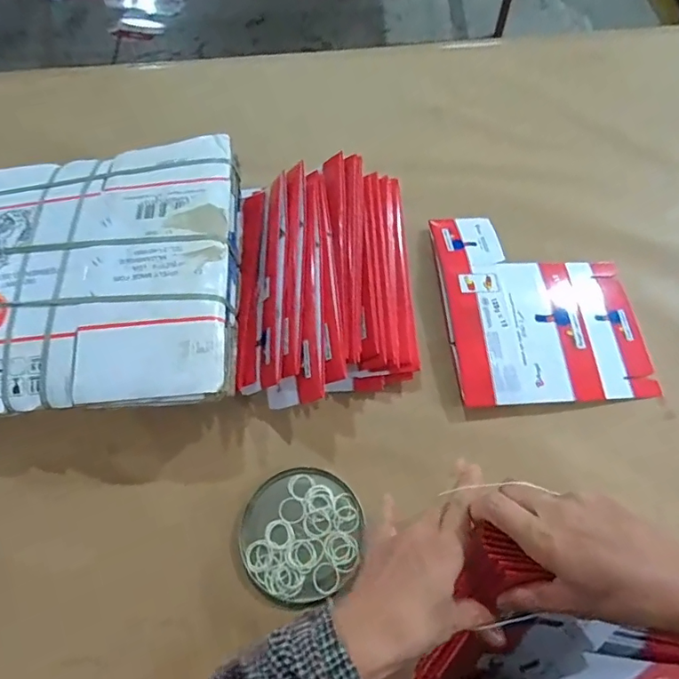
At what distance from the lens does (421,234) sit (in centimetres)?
91.6

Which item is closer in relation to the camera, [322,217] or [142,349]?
[142,349]

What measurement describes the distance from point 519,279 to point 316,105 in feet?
1.851

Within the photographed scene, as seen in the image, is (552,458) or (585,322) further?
(585,322)

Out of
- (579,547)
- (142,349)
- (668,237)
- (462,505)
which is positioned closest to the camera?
(579,547)

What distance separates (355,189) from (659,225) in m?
0.573

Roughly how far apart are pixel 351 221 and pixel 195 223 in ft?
0.796

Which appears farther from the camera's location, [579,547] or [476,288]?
[476,288]

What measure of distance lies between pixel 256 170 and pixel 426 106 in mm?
379

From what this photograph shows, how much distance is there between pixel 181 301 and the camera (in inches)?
27.79

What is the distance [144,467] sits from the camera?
0.741 metres

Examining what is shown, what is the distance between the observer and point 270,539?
0.685m

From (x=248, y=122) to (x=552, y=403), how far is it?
0.779 metres

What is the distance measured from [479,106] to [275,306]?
2.121ft

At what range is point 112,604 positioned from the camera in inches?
26.84

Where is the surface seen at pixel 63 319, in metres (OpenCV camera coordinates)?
(-0.395, -0.029, 0.712)

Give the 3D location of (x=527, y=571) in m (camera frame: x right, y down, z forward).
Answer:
(0.131, 0.161, 0.346)

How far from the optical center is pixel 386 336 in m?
0.750

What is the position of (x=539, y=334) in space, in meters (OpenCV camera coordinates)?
(0.310, -0.008, 0.773)

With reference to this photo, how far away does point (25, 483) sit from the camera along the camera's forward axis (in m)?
0.712

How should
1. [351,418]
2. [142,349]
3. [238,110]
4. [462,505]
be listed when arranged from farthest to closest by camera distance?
[238,110] → [351,418] → [142,349] → [462,505]

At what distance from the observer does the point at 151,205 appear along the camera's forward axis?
0.781 metres

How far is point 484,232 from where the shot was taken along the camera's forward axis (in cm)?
86.3
